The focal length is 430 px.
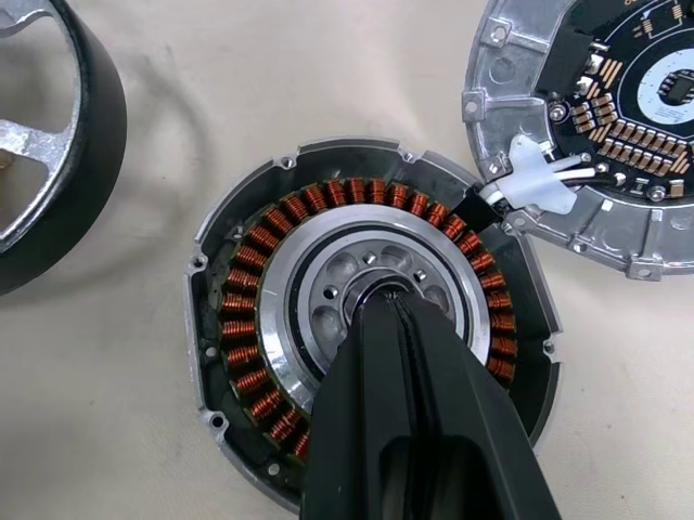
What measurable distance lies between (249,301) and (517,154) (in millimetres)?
73

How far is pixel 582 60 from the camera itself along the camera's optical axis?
0.09 m

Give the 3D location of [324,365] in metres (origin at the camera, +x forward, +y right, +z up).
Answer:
(0.094, -0.004, -0.023)

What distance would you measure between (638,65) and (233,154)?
104mm

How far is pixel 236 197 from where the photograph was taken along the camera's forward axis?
98 millimetres

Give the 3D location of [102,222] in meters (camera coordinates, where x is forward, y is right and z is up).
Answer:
(0.113, -0.063, 0.010)

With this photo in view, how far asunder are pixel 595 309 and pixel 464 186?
6.7 centimetres

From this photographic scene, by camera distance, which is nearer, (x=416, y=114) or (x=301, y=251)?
(x=301, y=251)

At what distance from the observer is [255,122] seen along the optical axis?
0.446 ft

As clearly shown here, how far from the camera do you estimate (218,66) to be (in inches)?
5.51

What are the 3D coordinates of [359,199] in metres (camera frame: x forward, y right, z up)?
(0.111, 0.004, 0.015)

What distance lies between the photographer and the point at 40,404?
0.319 ft

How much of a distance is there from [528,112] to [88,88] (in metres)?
0.10

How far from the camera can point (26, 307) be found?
0.335ft

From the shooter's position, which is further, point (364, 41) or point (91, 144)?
point (364, 41)

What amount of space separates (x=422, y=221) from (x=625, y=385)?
87mm

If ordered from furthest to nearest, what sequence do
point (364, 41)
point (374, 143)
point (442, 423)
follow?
point (364, 41) > point (374, 143) > point (442, 423)

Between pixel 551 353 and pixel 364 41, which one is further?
pixel 364 41

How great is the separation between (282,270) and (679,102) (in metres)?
0.09

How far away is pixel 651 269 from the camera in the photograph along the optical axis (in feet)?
0.34

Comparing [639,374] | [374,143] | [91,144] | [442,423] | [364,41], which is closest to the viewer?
[442,423]

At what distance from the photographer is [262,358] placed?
0.301 feet

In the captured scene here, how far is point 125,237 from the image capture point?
11.3 cm
